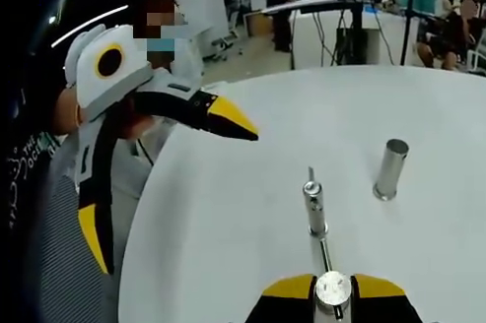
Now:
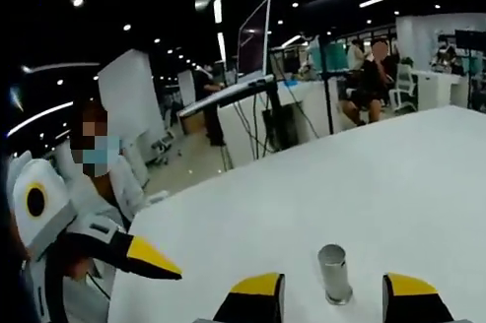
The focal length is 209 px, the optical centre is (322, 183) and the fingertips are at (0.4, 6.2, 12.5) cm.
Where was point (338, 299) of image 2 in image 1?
[383, 194]
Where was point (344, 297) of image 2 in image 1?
[388, 195]
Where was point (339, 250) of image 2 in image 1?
[404, 145]
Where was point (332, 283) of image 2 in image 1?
[386, 175]
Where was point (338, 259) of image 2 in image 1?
[402, 151]
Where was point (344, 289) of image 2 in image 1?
[392, 186]
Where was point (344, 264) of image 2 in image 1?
[404, 158]
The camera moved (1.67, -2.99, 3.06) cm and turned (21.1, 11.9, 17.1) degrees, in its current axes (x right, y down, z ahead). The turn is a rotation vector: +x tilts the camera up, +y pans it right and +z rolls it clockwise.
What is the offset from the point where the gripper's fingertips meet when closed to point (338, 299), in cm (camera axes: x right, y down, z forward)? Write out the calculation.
Match in image 1: (383, 194)
Lens distortion: too large to triangulate
Estimated depth ~ 16.2 cm
Right of the camera ~ 1.4 cm
Down from the camera ~ 10.2 cm
Offset = (right, down, depth) - fingertips = (1.4, 10.2, 16.2) - (0.4, 6.2, 12.5) = (1.0, 4.0, 3.7) cm
If I closed now, would that point be between the fingertips? no
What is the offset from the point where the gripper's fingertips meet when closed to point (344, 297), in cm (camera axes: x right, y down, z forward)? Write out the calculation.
Match in image 1: (388, 195)
Lens distortion: too large to triangulate
Estimated depth ~ 16.2 cm
Right of the camera ~ 1.9 cm
Down from the camera ~ 10.0 cm
Offset = (right, down, depth) - fingertips = (1.9, 10.0, 16.2) - (0.4, 6.2, 12.5) = (1.5, 3.8, 3.7) cm
If I closed now, would that point be between the fingertips? no
